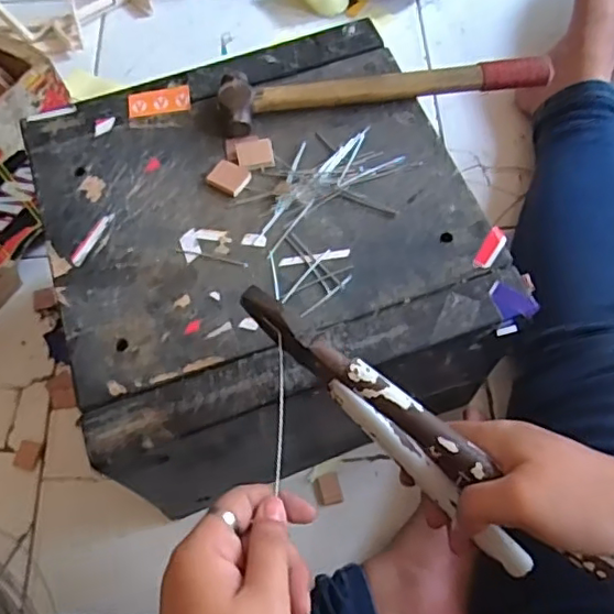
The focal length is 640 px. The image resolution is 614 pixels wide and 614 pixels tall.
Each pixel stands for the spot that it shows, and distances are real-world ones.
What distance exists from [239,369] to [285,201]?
0.121m

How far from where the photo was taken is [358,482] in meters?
0.554

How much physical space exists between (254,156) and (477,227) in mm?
158

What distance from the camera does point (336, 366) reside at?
33.7 centimetres

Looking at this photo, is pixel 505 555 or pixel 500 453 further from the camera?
pixel 505 555

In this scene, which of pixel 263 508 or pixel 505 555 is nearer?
pixel 263 508

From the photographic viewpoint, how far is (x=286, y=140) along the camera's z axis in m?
0.451

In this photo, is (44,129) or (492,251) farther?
(44,129)

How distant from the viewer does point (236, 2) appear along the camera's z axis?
0.812 metres

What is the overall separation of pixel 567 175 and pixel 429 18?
32.8cm

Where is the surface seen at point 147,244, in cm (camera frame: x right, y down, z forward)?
(-10.5, -4.1, 42.1)

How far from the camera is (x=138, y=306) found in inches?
15.75

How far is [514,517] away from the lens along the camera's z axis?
284mm

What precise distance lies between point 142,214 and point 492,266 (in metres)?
0.233

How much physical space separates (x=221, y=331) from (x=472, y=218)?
0.179 metres

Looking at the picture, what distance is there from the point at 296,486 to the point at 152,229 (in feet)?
0.819

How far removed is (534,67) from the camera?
0.457m

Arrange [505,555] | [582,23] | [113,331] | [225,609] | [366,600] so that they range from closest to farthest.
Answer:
[225,609], [505,555], [113,331], [366,600], [582,23]

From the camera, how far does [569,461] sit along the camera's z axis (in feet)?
0.951

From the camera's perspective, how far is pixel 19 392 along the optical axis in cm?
60.6

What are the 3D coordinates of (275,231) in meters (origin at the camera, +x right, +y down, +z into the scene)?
(-0.021, -0.050, 0.421)

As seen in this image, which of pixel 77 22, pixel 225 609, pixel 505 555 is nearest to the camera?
pixel 225 609

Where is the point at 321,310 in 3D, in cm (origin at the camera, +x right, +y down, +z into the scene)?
(0.9, 0.2, 39.5)
